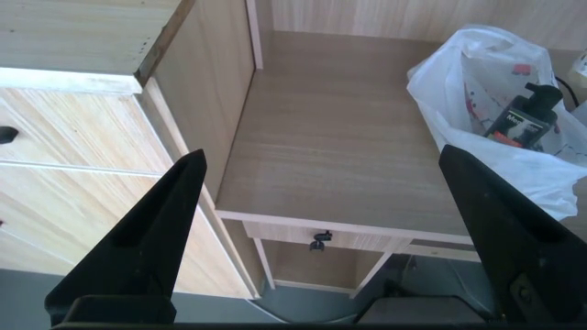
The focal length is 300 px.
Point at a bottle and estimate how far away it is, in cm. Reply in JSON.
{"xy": [526, 119], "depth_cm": 42.8}
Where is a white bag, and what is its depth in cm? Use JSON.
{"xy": [486, 62], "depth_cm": 54.8}
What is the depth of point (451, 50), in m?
0.51
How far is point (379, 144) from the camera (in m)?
0.52
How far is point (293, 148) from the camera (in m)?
0.51
